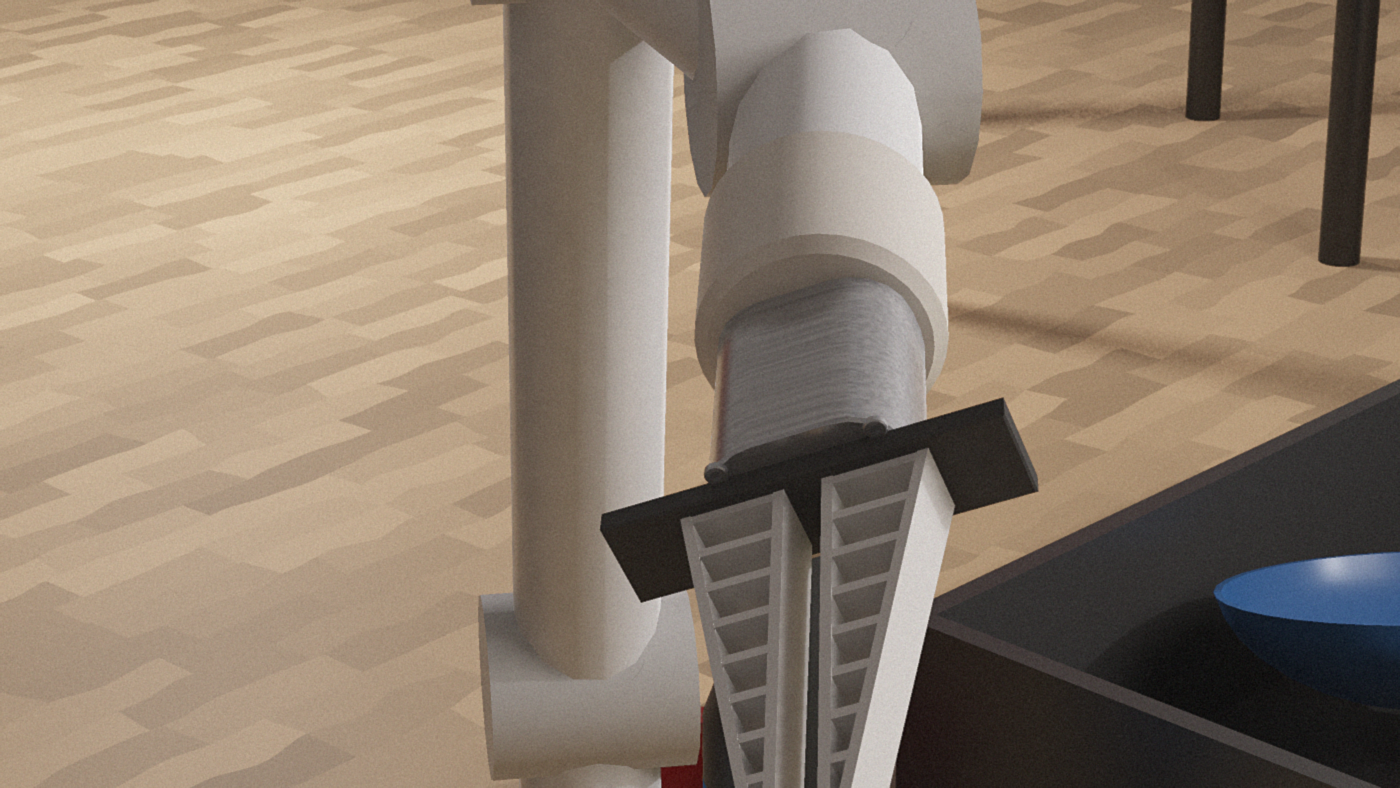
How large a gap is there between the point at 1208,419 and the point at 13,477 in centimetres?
67.6

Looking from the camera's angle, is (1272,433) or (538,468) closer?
(538,468)

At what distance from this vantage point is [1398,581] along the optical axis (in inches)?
45.74

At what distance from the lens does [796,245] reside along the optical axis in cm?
56.9

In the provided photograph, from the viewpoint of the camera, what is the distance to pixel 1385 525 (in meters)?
1.272

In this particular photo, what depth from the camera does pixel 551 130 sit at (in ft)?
2.376

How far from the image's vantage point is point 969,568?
4.466 feet

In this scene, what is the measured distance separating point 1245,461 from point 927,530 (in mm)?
682

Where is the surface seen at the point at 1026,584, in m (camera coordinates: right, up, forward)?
(0.130, -0.076, 1.071)

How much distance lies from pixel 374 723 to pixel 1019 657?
34.4 centimetres

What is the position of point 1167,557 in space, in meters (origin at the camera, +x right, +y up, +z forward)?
(0.198, -0.069, 1.141)

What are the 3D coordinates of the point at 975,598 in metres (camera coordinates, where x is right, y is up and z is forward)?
(0.107, -0.080, 1.049)

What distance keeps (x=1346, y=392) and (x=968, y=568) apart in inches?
13.65

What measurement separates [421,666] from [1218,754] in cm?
45.2

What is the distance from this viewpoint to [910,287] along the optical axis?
573mm

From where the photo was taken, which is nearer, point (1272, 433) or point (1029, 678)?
point (1029, 678)

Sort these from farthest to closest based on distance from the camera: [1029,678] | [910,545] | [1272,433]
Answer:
1. [1272,433]
2. [1029,678]
3. [910,545]

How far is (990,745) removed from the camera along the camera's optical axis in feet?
3.331

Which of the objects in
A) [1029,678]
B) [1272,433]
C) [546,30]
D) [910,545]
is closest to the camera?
[910,545]

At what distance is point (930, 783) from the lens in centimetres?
104.4

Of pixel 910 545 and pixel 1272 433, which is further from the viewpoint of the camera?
pixel 1272 433

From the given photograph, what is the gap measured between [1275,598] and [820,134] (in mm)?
602

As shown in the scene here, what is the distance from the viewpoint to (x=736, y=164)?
606 millimetres
